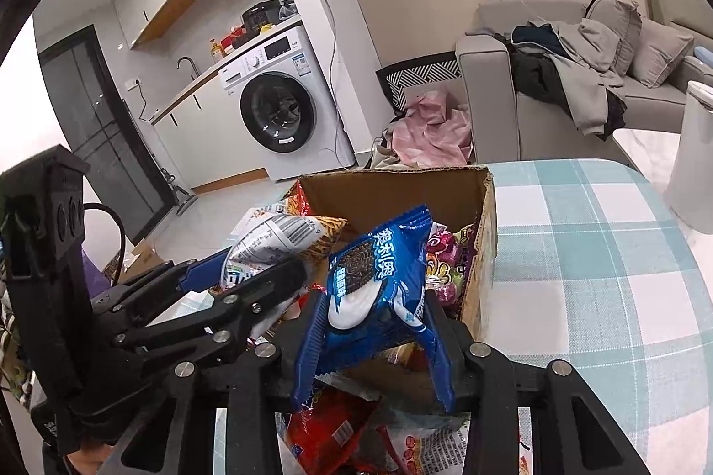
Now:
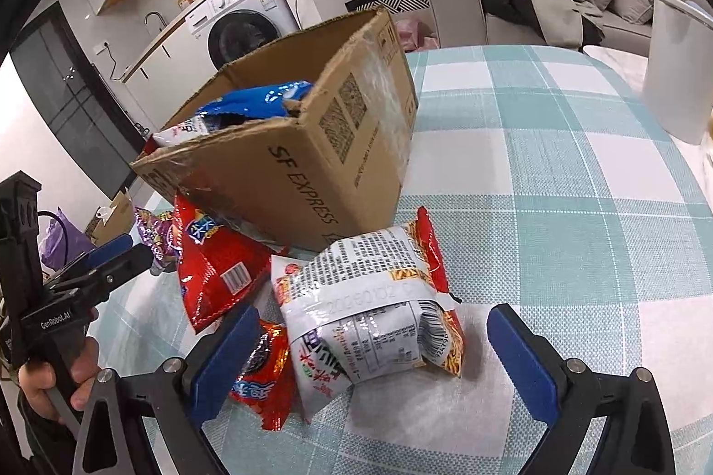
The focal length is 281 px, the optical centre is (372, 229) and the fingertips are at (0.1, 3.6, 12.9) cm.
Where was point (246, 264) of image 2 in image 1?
[350, 421]
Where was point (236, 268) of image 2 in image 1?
[343, 426]
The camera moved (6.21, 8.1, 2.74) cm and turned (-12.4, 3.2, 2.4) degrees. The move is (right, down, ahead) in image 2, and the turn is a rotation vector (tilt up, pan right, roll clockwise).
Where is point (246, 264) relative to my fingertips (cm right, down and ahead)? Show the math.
Match in image 1: (350, 421)
Lens distortion: too large to triangulate
Estimated depth ≈ 17.3 cm
Right of the camera ≈ -8.4 cm
Down from the camera ≈ 2.3 cm
From the fingertips = (right, down, depth) - fingertips = (-8.4, 2.3, 17.3) - (0.1, 3.6, 12.9) = (-8.5, -1.3, 4.4) cm
If I closed now, would that point be between the fingertips? no
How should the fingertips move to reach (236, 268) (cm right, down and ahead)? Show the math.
Match in image 1: (343, 426)
Lens distortion: too large to triangulate
Estimated depth ≈ 16.6 cm
Right of the camera ≈ -8.8 cm
Down from the camera ≈ 2.5 cm
From the fingertips = (right, down, depth) - fingertips = (-8.8, 2.5, 16.6) - (0.1, 3.6, 12.9) = (-8.9, -1.1, 3.7) cm
If I closed now, would that point be between the fingertips? no
